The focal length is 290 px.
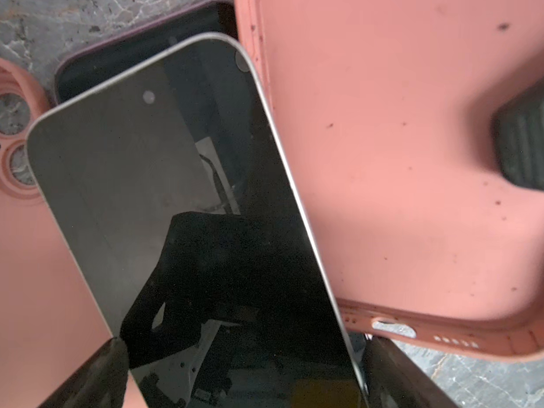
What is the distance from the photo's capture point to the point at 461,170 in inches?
2.79

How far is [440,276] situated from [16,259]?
0.450 feet

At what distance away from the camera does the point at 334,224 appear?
89mm

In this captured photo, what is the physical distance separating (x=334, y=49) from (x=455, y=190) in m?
0.04

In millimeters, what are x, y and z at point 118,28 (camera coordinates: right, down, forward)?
(-56, -60, 100)

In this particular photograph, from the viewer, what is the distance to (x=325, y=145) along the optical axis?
8.0 cm

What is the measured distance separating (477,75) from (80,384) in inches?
4.35

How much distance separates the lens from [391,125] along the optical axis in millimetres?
73

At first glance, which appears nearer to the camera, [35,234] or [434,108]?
[434,108]

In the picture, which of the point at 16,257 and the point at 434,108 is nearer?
the point at 434,108

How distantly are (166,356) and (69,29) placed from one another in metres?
0.11

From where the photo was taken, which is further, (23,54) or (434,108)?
(23,54)

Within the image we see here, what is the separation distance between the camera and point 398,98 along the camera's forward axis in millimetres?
70

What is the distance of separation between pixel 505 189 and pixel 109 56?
121 millimetres

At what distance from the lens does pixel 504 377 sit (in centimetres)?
14.5

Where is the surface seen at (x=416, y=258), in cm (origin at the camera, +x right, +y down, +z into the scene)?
(3.9, 1.4, 8.5)

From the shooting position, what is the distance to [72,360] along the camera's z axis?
105 mm

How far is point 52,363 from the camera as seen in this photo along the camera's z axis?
10.3 centimetres

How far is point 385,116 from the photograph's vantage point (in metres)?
0.07

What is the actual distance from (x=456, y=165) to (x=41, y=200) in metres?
0.13

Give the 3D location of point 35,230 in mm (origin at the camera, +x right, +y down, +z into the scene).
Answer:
(-85, 9, 98)
